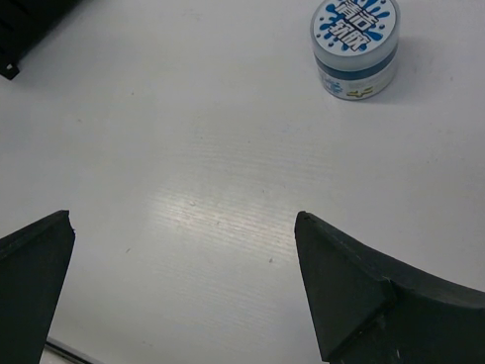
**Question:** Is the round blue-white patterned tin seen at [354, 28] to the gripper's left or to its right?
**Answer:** Right

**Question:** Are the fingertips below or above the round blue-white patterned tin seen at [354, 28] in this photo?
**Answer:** Below

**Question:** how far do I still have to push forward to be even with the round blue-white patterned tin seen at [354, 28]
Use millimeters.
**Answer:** Approximately 185 millimeters

